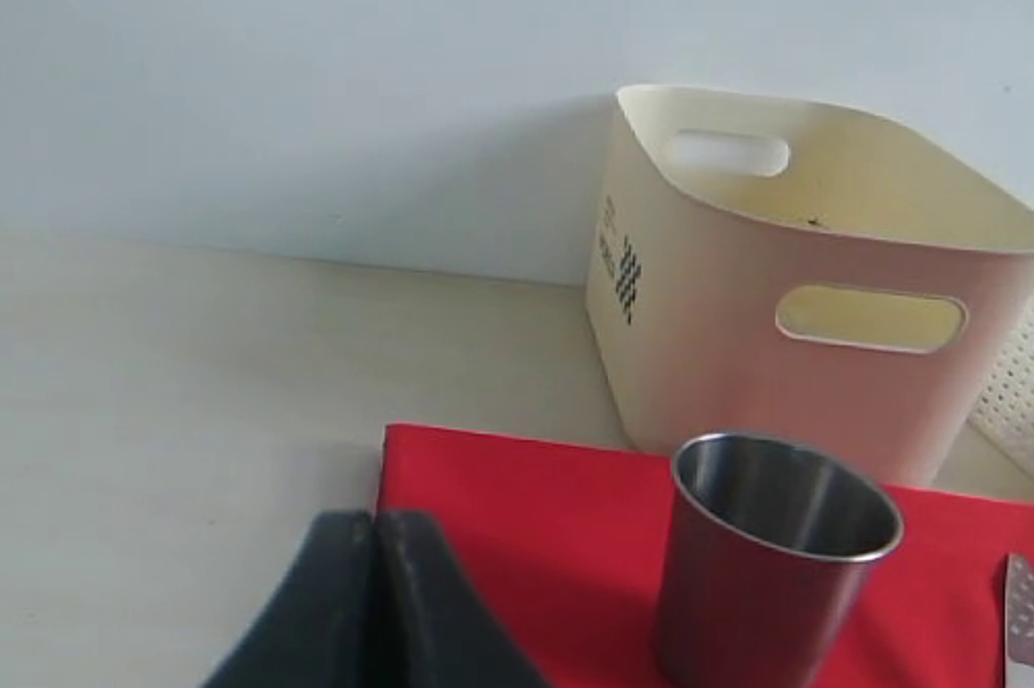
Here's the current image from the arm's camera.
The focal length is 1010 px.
Give me a length estimate for the cup @ (795, 560). Answer in cm.
=> 9.9
